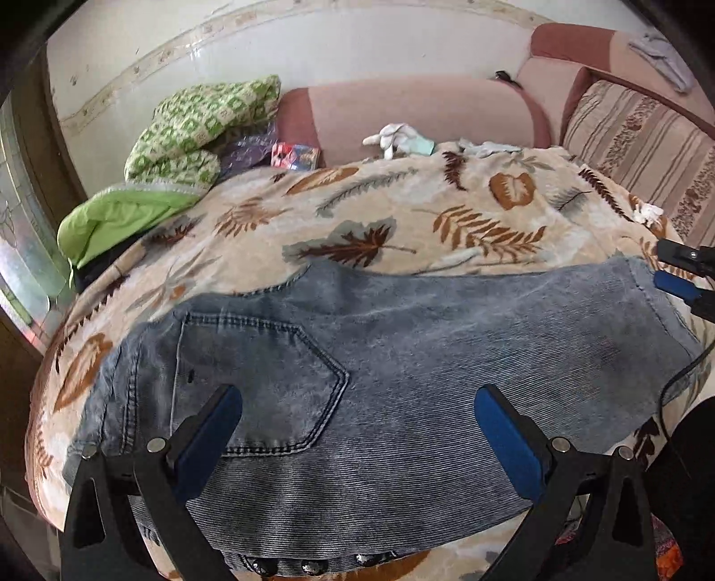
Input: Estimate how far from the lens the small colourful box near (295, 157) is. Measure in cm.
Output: around 56 centimeters
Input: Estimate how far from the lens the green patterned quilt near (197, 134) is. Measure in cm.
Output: around 45 centimeters
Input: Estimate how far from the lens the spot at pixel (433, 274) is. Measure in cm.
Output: around 27 centimeters
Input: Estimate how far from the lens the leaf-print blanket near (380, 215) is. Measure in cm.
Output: around 37 centimeters
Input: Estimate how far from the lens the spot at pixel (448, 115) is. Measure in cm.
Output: around 54 centimeters
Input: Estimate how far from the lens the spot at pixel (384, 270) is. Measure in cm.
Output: around 28 centimeters
